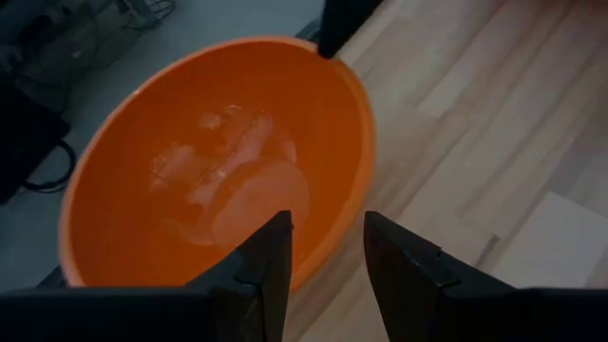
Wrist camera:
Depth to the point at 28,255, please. 159.2 centimeters
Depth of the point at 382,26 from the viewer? 35.8 centimeters
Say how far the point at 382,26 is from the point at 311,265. 31.1 centimeters
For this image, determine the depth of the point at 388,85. 31.2 centimeters
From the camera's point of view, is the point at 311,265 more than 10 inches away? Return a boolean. false
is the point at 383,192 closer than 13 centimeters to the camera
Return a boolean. false
